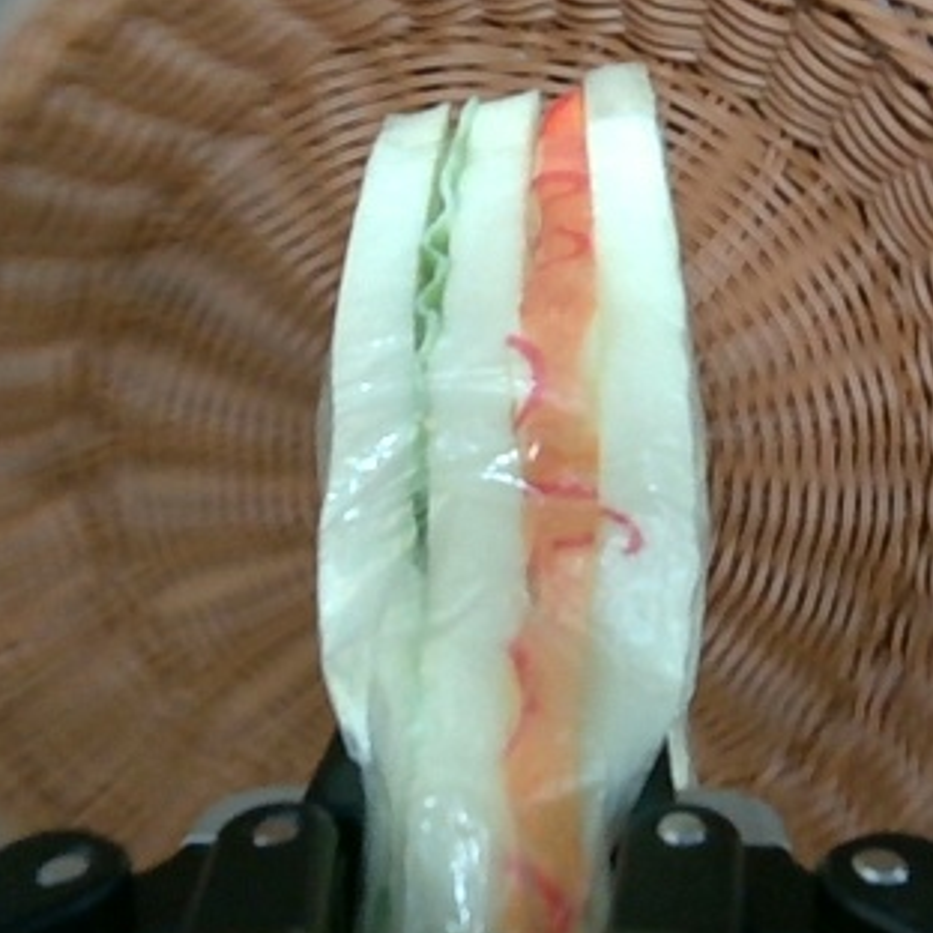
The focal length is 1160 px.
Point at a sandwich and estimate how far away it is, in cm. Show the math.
Pixel: (518, 593)
Edges: (318, 565), (707, 565)
Apparent size = 707 − 318 = 389 px
Real size ≈ 4.7 cm
Depth = focal length × real size ÷ apparent size = 1160 × 4.7 ÷ 389 = 14.0 cm
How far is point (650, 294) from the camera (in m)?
0.151
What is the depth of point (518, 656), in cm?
13.2
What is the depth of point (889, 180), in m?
0.274
